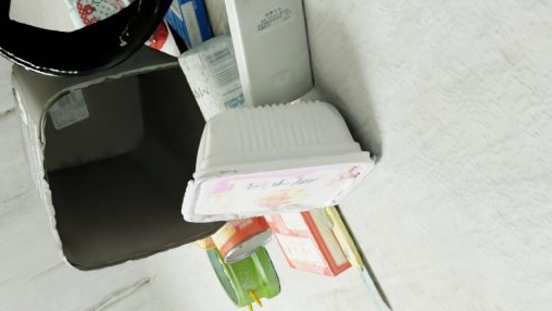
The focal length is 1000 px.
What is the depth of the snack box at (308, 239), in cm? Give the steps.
Edge pixels: (265, 216), (350, 268)
True span ≈ 9.7 cm
Span in pixels = √((350 − 265)² + (268 − 216)²) = 100 px
Distance from the camera = focal length × true span / span in pixels = 1000 × 9.7 / 100 = 97.0 cm
